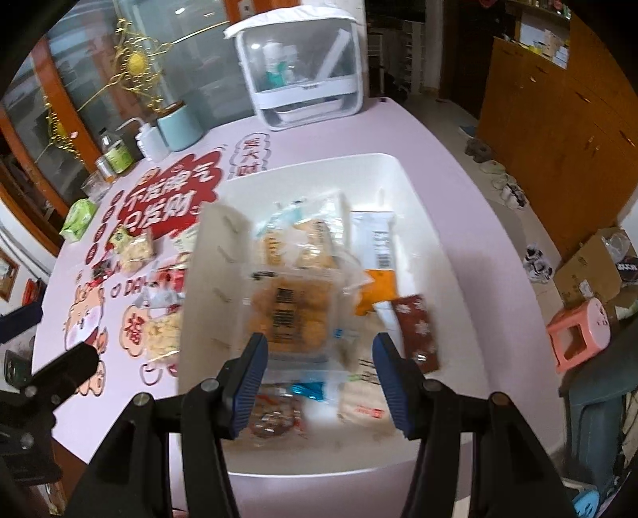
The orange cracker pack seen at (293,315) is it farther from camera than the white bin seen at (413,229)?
no
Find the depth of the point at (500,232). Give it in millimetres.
297 millimetres, roughly.
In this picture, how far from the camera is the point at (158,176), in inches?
Somewhere near 19.8 inches.
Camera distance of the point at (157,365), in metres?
Its depth is about 0.261 metres.
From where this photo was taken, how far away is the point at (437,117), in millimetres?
Maybe 1878 millimetres.
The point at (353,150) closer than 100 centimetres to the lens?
yes
